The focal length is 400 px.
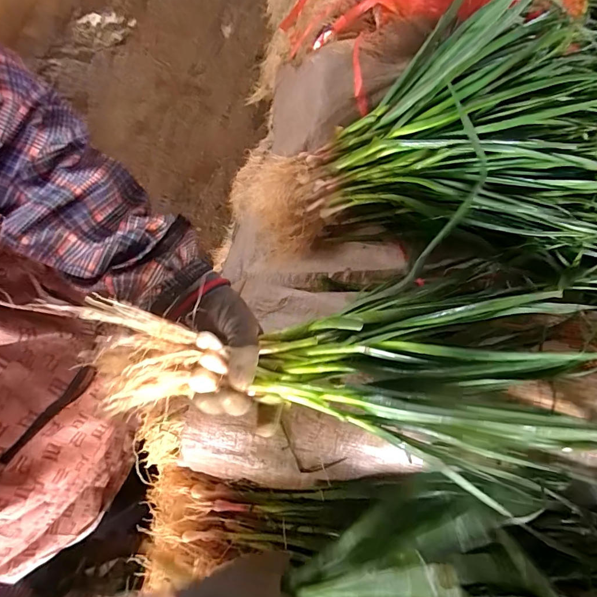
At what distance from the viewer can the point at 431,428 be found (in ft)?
1.32

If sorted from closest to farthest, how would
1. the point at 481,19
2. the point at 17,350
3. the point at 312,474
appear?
1. the point at 17,350
2. the point at 312,474
3. the point at 481,19

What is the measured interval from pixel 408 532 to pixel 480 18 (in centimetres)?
64.4

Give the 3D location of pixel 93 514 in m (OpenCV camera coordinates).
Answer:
(-0.312, 0.332, 0.636)

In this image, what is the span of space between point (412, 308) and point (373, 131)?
0.32m

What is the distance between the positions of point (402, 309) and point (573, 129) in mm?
419

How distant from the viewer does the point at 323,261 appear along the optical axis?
635mm

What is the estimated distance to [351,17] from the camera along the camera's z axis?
0.77 metres

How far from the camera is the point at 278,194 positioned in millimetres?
590

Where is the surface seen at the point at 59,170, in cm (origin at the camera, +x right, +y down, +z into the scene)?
(-18.3, -9.9, 32.0)

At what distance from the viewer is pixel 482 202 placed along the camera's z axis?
54.3 centimetres

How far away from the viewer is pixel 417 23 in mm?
690

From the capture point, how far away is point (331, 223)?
0.65m

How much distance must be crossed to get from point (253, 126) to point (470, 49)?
3.858 ft

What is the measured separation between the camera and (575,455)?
1.436ft

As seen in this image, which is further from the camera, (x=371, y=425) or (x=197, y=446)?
(x=197, y=446)

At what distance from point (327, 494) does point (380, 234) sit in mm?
382

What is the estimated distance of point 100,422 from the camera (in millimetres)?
476

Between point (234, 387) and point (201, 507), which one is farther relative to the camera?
point (201, 507)

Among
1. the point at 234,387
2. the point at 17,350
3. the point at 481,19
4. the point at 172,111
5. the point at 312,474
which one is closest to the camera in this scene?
the point at 234,387

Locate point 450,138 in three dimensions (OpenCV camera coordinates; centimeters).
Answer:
(21.8, -23.0, 55.4)

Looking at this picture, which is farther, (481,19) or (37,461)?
(481,19)

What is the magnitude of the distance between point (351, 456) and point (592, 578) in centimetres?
27.0
